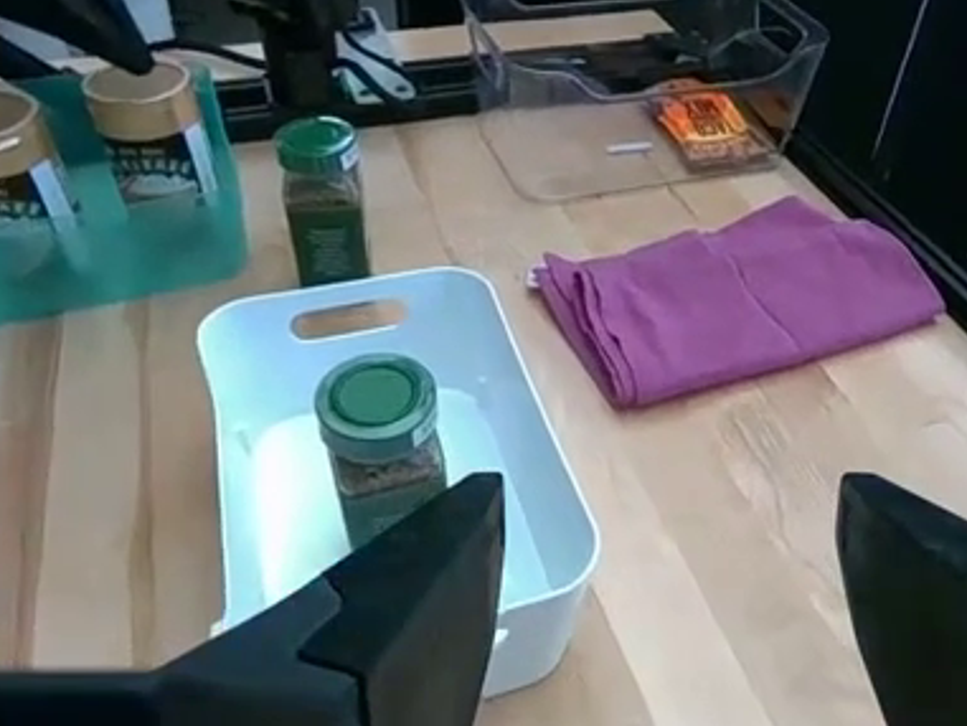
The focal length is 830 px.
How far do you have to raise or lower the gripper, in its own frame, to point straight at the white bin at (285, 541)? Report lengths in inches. down by 6.2
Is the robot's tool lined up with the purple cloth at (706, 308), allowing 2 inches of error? No
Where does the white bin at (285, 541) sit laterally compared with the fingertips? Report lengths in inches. left by 6.0
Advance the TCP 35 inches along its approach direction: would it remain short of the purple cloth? No
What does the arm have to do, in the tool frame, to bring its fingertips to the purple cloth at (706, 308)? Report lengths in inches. right by 2.4, down by 3.7, forward by 15.6
